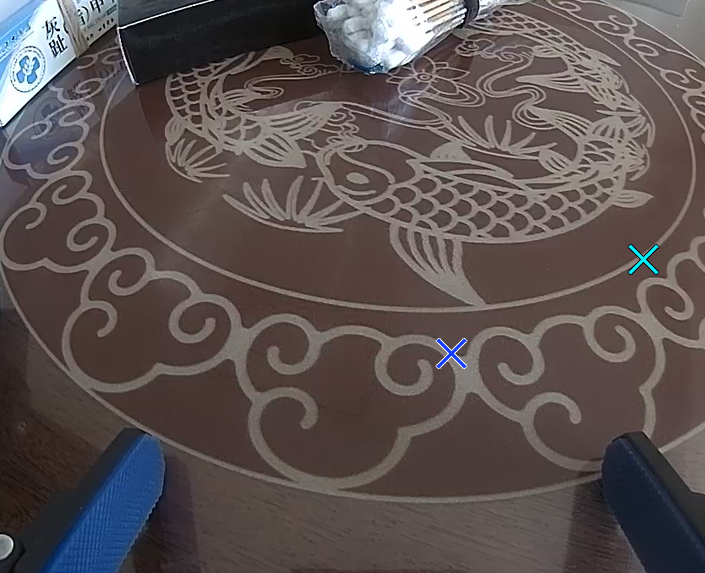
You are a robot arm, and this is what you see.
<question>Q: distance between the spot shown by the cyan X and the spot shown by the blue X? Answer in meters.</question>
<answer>0.071 m</answer>
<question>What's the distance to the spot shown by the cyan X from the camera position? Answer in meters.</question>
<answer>0.143 m</answer>
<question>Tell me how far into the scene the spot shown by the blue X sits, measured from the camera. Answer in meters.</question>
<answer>0.128 m</answer>
